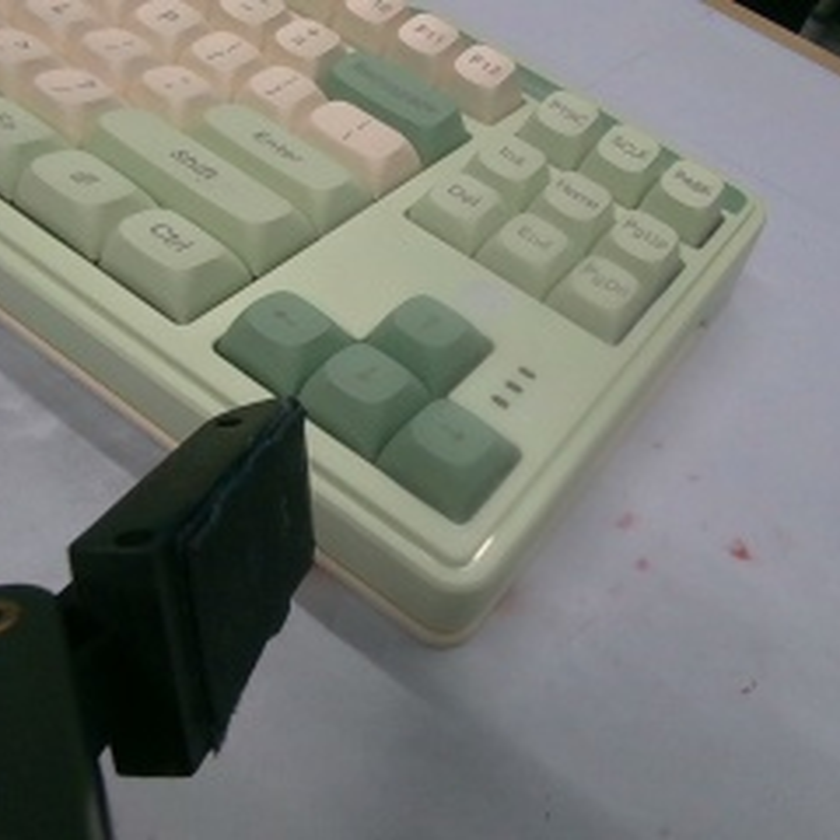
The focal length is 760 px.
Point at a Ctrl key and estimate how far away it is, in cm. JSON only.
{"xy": [166, 257], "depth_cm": 14.2}
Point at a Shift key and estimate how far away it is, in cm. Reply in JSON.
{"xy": [183, 173], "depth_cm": 15.6}
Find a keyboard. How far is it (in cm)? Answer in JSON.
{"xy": [271, 197], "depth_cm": 15.8}
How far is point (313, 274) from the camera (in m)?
0.16
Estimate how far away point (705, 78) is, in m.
0.34
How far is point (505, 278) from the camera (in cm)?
17.0
